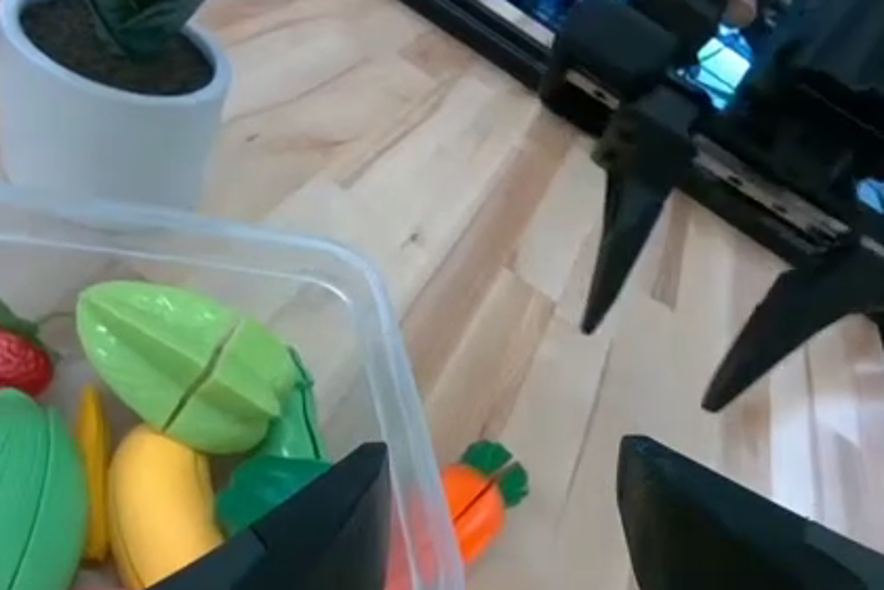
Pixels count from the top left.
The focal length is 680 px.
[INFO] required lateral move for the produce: left
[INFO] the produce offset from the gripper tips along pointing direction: 10.4cm
